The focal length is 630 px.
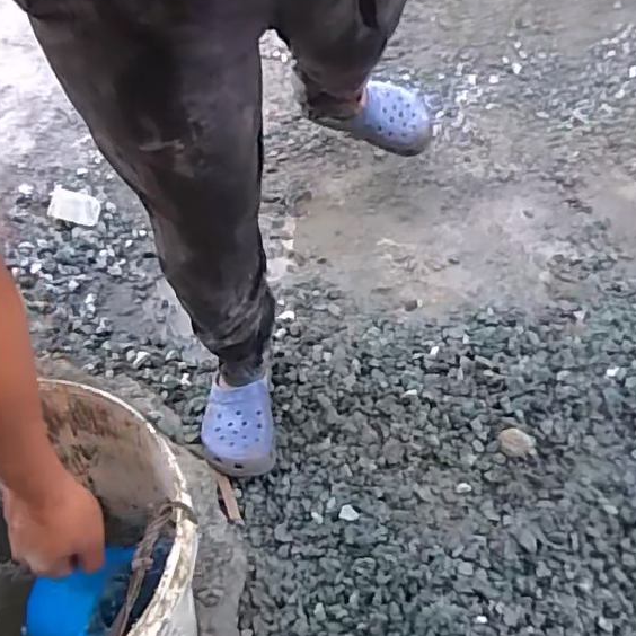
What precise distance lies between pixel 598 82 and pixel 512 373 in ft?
2.978

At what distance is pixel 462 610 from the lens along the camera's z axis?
0.767 metres

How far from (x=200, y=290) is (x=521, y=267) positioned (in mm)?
768

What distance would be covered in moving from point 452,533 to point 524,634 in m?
0.148

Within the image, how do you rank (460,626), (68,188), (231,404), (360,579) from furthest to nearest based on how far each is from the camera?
(68,188) → (231,404) → (360,579) → (460,626)

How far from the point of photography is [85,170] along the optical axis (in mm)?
1374

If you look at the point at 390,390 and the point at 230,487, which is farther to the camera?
the point at 390,390

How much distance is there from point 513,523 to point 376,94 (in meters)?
0.856

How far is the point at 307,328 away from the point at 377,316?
135mm

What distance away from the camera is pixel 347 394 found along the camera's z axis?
3.508 feet

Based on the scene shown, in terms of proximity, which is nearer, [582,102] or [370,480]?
[370,480]

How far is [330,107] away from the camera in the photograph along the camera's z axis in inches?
47.40

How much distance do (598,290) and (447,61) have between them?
0.718 metres

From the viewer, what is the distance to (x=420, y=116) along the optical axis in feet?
4.228

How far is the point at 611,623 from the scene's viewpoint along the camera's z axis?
31.47 inches

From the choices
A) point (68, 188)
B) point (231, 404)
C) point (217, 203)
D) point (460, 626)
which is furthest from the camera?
point (68, 188)

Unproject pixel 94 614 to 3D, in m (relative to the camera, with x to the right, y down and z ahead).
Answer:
(-0.231, 0.306, 0.604)

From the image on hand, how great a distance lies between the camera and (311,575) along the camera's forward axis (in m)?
0.859

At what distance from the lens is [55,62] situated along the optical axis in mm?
553

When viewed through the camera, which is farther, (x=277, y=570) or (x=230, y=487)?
(x=230, y=487)

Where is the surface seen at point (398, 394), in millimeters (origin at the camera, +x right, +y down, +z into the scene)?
(131, 132, 1054)

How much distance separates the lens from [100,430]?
24.53 inches

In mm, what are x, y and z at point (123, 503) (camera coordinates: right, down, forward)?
(-238, 227, 728)
